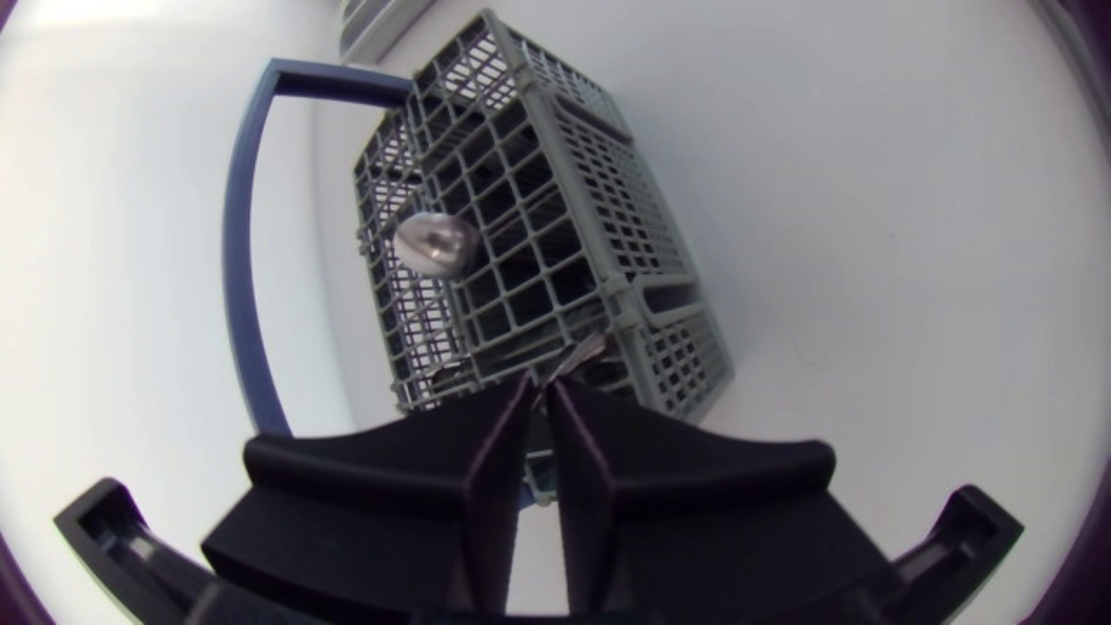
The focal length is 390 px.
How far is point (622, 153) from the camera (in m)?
0.205
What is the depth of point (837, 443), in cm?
16.3
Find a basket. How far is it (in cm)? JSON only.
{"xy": [504, 150], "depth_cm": 15.2}
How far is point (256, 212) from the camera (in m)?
0.516
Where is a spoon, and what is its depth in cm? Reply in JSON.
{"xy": [434, 236], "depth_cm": 15.0}
